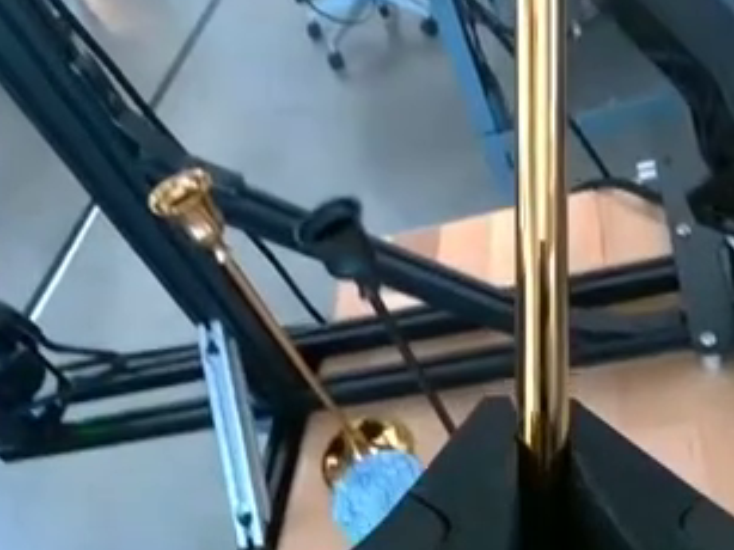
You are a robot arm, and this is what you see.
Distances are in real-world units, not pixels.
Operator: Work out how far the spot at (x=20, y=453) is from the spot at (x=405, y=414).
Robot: 34.9 centimetres
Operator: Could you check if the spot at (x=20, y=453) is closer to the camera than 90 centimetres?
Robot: yes
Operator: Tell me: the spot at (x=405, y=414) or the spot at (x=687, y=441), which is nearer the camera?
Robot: the spot at (x=687, y=441)
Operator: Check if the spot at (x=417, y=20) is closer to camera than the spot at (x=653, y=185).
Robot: no
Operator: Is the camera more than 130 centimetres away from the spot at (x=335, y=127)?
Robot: yes
